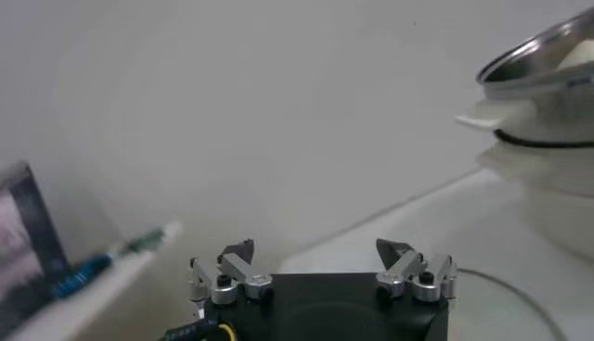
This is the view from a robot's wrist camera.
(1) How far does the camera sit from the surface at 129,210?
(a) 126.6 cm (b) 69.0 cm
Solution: (b)
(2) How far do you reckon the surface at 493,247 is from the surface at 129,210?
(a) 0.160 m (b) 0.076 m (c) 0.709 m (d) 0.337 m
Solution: (c)
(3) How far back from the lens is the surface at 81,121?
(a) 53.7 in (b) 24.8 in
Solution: (b)
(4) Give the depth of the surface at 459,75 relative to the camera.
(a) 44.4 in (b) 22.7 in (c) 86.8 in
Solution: (b)
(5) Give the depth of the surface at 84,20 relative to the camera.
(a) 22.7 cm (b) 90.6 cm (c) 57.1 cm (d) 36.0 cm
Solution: (c)
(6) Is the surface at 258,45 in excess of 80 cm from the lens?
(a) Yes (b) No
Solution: (b)
